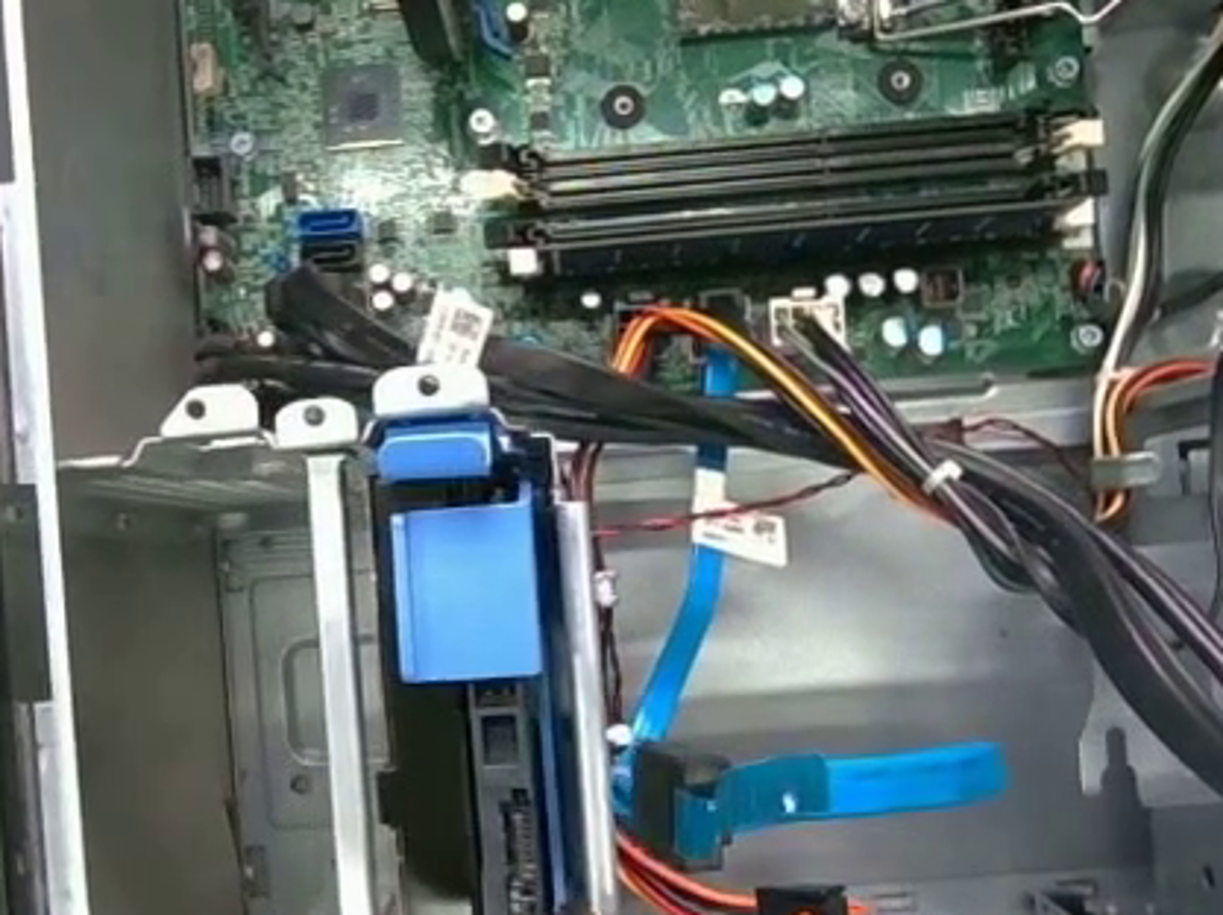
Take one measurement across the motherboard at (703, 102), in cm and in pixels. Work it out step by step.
Actual span ≈ 24.3 cm
Opposite edges: (192, 102), (1086, 102)
Apparent span = 1086 - 192 = 894 px
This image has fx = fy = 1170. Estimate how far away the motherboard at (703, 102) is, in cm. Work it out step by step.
Depth = focal length × actual span / apparent span = 1170 × 24.3 / 894 = 31.8 cm
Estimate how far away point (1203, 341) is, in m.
0.316
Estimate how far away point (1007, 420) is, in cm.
31.6
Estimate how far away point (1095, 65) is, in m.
0.319
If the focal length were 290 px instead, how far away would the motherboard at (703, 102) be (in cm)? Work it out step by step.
Depth = focal length × actual span / apparent span = 290 × 24.3 / 894 = 7.9 cm
